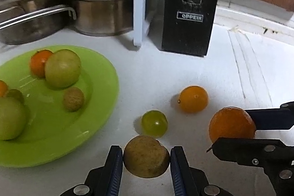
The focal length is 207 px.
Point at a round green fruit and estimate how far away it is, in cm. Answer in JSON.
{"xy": [154, 122], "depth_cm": 20.8}
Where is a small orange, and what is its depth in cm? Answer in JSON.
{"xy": [193, 99], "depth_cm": 23.5}
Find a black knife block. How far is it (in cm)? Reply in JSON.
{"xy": [190, 0], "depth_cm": 29.1}
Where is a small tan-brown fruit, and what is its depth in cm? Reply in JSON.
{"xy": [146, 157], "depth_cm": 11.8}
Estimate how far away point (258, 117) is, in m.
0.161
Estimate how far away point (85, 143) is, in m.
0.211
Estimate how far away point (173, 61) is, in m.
0.333
